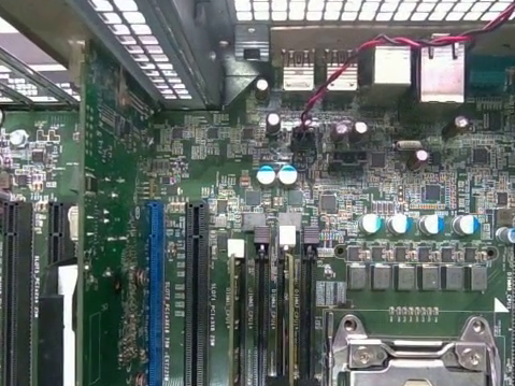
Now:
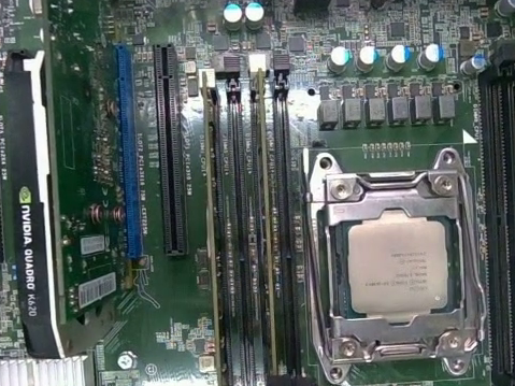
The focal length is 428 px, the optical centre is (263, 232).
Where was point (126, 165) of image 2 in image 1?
[152, 315]
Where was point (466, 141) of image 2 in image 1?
[497, 310]
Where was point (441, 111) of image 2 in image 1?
[472, 282]
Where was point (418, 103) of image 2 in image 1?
[449, 273]
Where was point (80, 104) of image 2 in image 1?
[109, 306]
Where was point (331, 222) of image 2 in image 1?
out of view
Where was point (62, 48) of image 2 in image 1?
[95, 266]
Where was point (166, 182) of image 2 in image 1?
[189, 335]
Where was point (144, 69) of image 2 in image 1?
[176, 219]
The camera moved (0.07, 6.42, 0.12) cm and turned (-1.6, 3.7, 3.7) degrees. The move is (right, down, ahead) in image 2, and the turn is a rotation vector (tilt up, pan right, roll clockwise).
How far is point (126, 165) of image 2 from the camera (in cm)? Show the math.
Same point in image 1: (152, 315)
Lens distortion: small
With the camera's turn undone = (152, 315) rotated by (1.6, -3.7, -3.7) degrees = (128, 312)
Parallax in y = 312 - 165 = 147 px
Pixels from centre = 312 - 232 = 80 px
Depth = (focal length * move down - pixels from centre * move ahead) / parallax = (428 * 6.42 - 80 * 0.12) / 147 = (2747.76 - 9.6) / 147 = 2738.16 / 147 = 18.6 cm
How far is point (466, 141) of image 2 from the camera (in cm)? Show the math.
Same point in image 1: (497, 310)
Lens distortion: small
With the camera's turn undone = (497, 310) rotated by (1.6, -3.7, -3.7) degrees = (465, 282)
Parallax in y = 282 - 141 = 141 px
Pixels from centre = 282 - 232 = 50 px
Depth = (focal length * move down - pixels from centre * move ahead) / parallax = (428 * 6.42 - 50 * 0.12) / 141 = (2747.76 - 6) / 141 = 2741.76 / 141 = 19.4 cm
